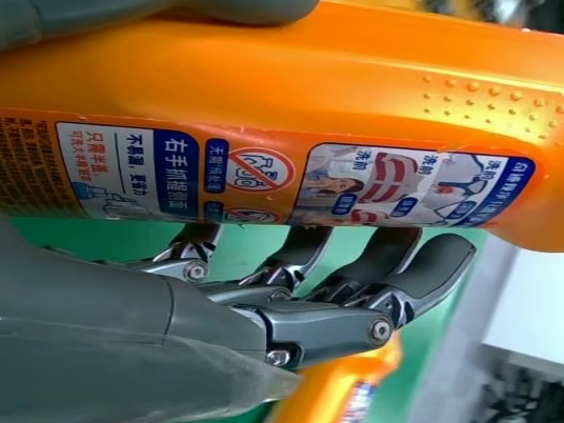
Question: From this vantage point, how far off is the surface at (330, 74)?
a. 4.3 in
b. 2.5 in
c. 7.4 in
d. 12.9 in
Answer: a.

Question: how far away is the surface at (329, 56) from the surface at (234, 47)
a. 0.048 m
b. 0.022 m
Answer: b.

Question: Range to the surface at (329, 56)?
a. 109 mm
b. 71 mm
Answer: a.

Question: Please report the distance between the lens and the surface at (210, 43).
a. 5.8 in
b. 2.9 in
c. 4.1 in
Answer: c.

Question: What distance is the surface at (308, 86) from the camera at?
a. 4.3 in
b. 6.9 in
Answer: a.

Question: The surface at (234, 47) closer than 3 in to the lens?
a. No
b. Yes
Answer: a.

